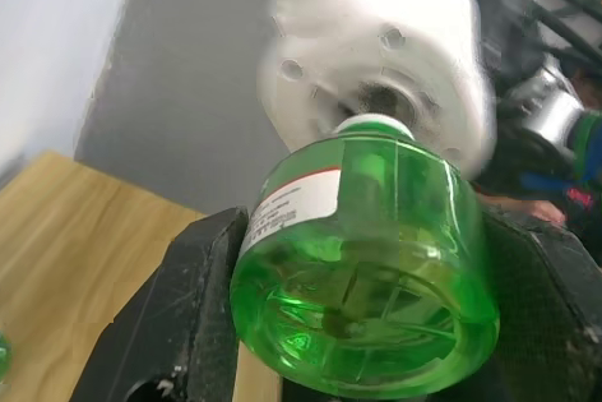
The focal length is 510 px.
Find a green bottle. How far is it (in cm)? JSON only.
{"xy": [361, 297], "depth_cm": 7.9}
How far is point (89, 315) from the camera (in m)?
0.370
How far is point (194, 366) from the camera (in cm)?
6.1
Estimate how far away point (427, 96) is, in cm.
12.2
